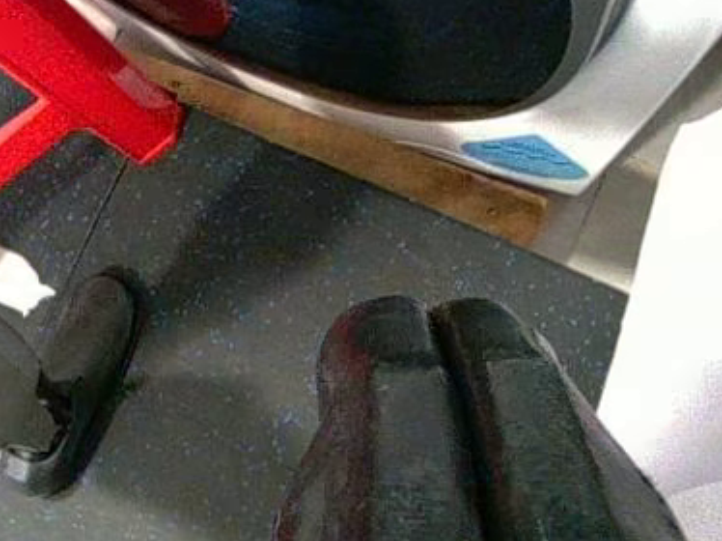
- Depth check: which is nearer the camera, the spot at (x=85, y=281) or the spot at (x=487, y=383)?
= spot at (x=487, y=383)
- What depth would a depth sensor at the camera report for the spot at (x=388, y=232) in inches? Digits only.
= 26.9
- camera to the spot at (x=51, y=281) distance pls
I need it in inches. Digits only.
= 27.7
- From the viewpoint of this shot, is the spot at (x=89, y=138) under 69 inches away?
= Yes.
- Is the spot at (x=128, y=493) more than 20 inches from where the picture was taken?
= Yes.
- Say the depth of the spot at (x=568, y=174). I need it in inches. Digits only.
= 27.1
- If you measured straight from the spot at (x=51, y=281) to the spot at (x=388, y=232) with a ruler, what would you get in inches? Digits only.
= 12.4
